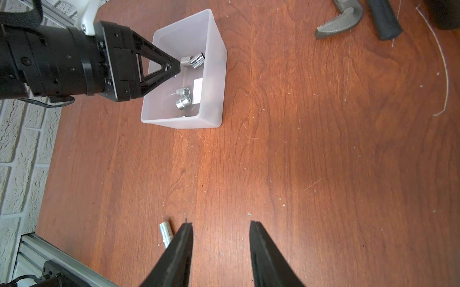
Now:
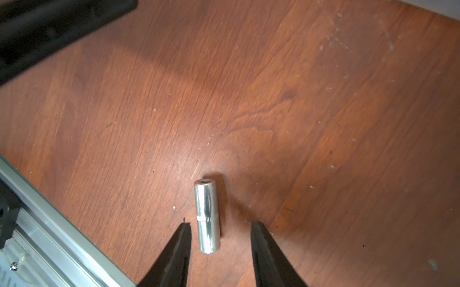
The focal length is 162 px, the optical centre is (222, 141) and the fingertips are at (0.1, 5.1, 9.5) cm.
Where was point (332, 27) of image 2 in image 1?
[187, 142]
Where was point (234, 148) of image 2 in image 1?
[172, 202]
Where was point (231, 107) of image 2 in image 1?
[167, 185]
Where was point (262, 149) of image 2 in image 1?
[181, 197]
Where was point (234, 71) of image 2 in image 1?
[164, 170]
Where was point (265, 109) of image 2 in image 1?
[178, 180]
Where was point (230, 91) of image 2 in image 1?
[165, 179]
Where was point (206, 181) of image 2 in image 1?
[164, 221]
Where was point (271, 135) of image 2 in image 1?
[182, 189]
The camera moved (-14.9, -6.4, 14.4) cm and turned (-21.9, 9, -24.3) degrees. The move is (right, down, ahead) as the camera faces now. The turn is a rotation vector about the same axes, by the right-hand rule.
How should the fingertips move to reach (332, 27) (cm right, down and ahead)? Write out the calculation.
In image 1: (187, 142)
Lens distortion: small
With the camera's turn undone = (187, 142) rotated by (21.9, -9, 24.3) degrees = (172, 54)
Shift in x = 172 - 332 = -160 px
Pixels from centre = 172 - 222 = -50 px
Depth = (focal length * move right - pixels from centre * move ahead) / shift = (162 * (-14.9) - (-50) * 14.4) / (-160) = (-2413.8 - (-720)) / (-160) = -1693.8 / (-160) = 10.6 cm
Right of the camera ≈ 7.3 cm
Down from the camera ≈ -7.0 cm
Offset = (right, down, depth) - fingertips = (7.3, -7.0, 10.6) - (0.1, 5.1, 9.5) = (7.2, -12.1, 1.1) cm
Between the fingers? no
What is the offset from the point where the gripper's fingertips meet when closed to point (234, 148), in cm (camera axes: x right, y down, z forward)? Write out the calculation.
In image 1: (172, 202)
Lens distortion: small
With the camera's turn undone = (172, 202) rotated by (21.9, -9, 24.3) degrees = (137, 109)
Shift in x = 137 - 234 = -97 px
Pixels from centre = 137 - 222 = -85 px
Depth = (focal length * move right - pixels from centre * move ahead) / shift = (162 * (-14.9) - (-85) * 14.4) / (-97) = (-2413.8 - (-1224)) / (-97) = -1189.8 / (-97) = 12.3 cm
Right of the camera = (x - centre x) * depth / focal length = (234 - 222) * 12.3 / 162 = 0.9 cm
Down from the camera = (y - centre y) * depth / focal length = (148 - 141) * 12.3 / 162 = 0.5 cm
Offset = (right, down, depth) - fingertips = (0.9, 0.5, 12.3) - (0.1, 5.1, 9.5) = (0.8, -4.6, 2.8) cm
Between the fingers? no
